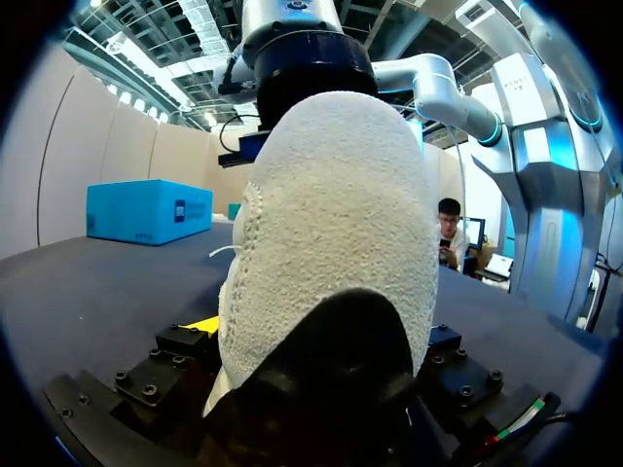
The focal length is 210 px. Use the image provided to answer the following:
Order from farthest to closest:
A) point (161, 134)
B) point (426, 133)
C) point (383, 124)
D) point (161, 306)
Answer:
1. point (426, 133)
2. point (161, 134)
3. point (161, 306)
4. point (383, 124)

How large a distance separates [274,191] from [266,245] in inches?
0.73

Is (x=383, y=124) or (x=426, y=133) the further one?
(x=426, y=133)

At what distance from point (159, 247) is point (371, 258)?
429 mm

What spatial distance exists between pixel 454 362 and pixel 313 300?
7.0 centimetres

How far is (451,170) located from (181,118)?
6.68 metres

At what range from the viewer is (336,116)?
6.8cm

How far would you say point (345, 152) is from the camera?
0.07 meters

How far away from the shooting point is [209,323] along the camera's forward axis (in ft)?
0.32

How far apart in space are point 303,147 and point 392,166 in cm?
3.3

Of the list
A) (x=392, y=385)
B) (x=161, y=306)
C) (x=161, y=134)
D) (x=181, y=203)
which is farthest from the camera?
(x=161, y=134)

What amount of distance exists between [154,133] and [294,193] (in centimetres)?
274.0

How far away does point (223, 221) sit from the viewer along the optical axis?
188.0 centimetres

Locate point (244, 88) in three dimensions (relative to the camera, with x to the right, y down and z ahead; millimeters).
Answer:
(-53, -123, 130)

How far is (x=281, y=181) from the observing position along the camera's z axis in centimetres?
6.8

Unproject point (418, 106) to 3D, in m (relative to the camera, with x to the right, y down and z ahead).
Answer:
(0.266, -0.324, 0.379)

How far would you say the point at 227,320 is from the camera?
2.54 inches

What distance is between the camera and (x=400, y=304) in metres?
0.06

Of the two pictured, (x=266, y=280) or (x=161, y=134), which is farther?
(x=161, y=134)

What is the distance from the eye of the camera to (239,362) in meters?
0.06

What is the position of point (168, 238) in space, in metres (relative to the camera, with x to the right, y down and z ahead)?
(-0.326, 0.002, 0.395)

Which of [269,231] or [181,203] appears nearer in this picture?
[269,231]

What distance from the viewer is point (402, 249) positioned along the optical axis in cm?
6.3
